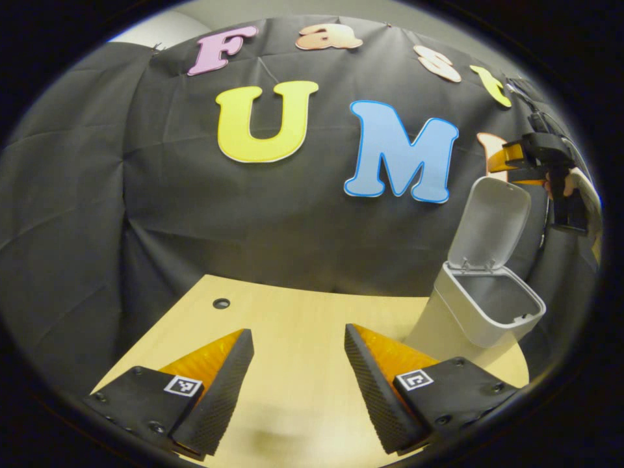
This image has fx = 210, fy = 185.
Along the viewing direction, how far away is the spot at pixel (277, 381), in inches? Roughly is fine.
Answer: Approximately 13 inches
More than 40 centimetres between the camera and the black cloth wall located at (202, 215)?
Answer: Yes
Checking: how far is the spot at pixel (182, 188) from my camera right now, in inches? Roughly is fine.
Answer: Approximately 23 inches
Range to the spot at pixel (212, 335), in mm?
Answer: Approximately 426 millimetres
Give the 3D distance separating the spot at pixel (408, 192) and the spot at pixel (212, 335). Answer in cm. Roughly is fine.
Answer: Approximately 68 centimetres
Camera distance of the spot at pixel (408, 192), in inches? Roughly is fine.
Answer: Approximately 21 inches
